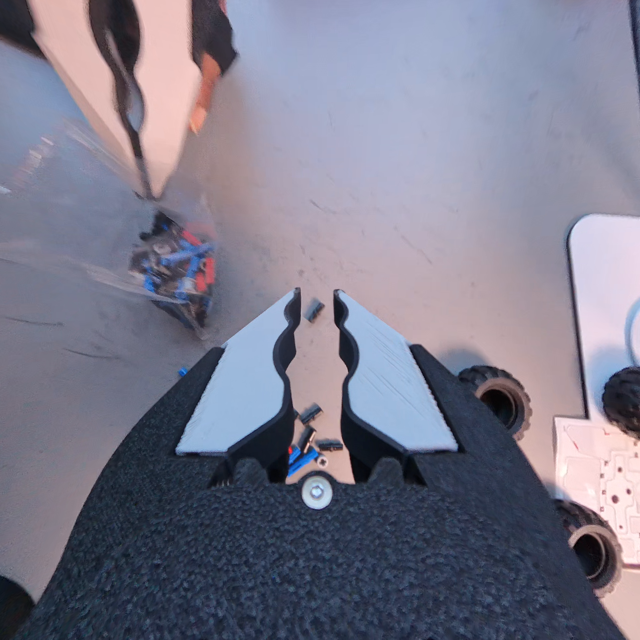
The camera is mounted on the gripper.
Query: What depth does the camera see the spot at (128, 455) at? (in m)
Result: 0.062
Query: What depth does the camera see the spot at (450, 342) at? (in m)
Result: 0.207
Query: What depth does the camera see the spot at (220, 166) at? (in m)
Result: 0.199
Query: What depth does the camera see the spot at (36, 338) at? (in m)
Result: 0.170
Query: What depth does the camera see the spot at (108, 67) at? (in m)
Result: 0.116
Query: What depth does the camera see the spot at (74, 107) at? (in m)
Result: 0.190
